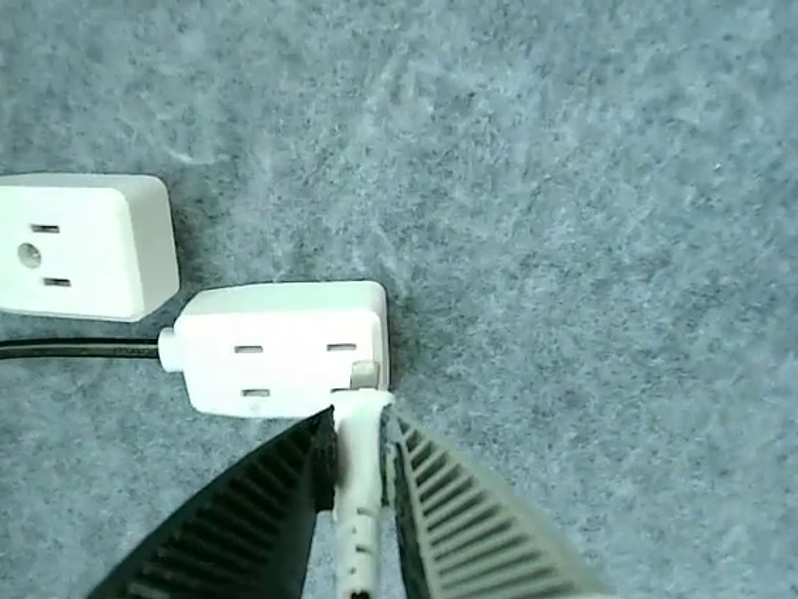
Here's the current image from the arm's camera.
If the aim is to nudge the white connector block seen at x=269, y=352 so it ends up nearer the white plug seen at x=68, y=246, should the gripper contact the white connector block seen at x=269, y=352 on its left or right side from the camera's perspective?
(a) left (b) right

b

If a printer prints this photo starting from its bottom edge, which of the white plug seen at x=68, y=246 or the white connector block seen at x=269, y=352 gets printed first?
(a) the white connector block (b) the white plug

a

Suppose the white plug seen at x=68, y=246 was accidentally set down in the white connector block seen at x=269, y=352's spot. To return it, should it go right or left in this view?
(a) right (b) left

b

